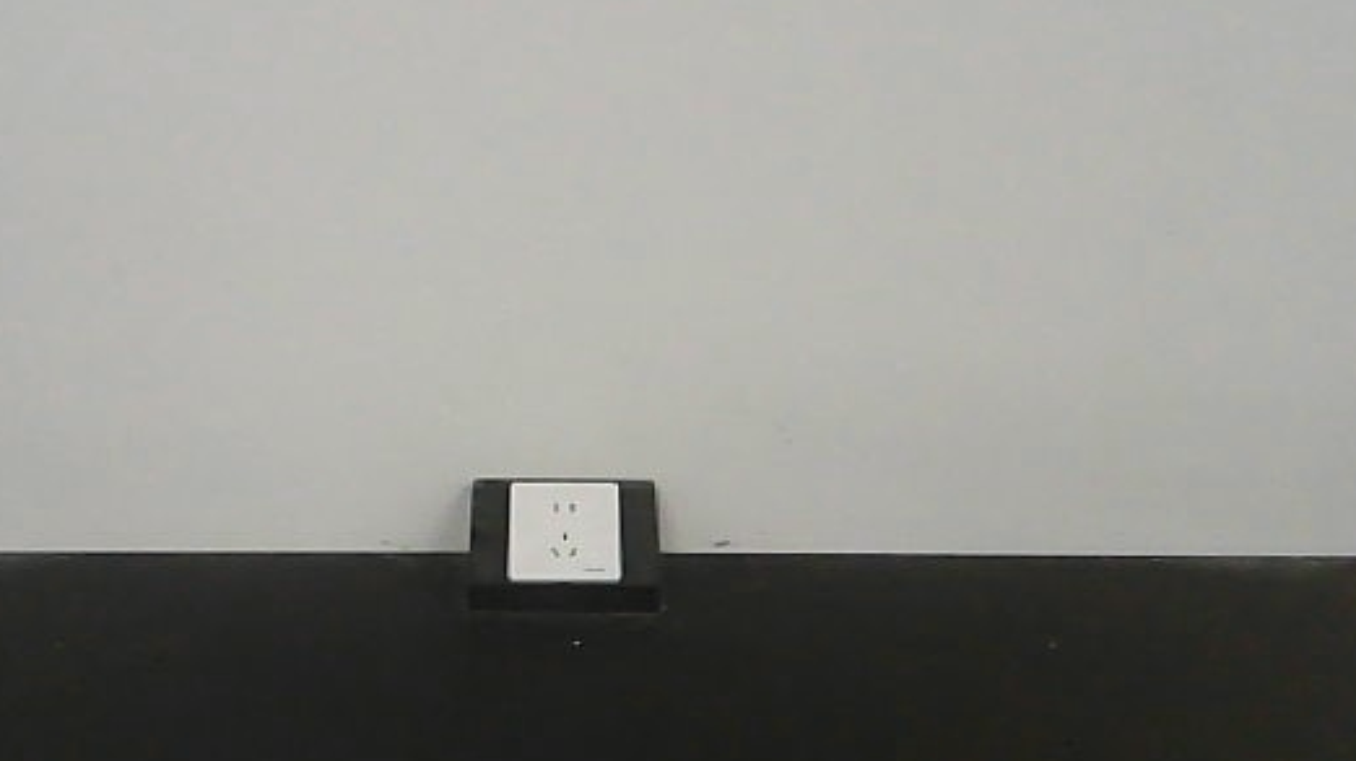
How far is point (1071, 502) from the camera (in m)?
1.05
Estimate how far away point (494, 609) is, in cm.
96.5
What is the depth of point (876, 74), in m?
0.90
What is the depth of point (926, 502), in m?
1.03
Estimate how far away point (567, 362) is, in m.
0.99
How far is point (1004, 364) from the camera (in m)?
0.99
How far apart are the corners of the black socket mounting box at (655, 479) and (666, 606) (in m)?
0.11
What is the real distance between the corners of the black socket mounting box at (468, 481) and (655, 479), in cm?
15.0
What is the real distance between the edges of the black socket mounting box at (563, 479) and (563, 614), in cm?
10.9
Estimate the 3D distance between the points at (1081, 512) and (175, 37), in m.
0.79
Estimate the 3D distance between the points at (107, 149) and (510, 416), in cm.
35.4
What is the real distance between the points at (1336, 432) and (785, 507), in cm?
43.5
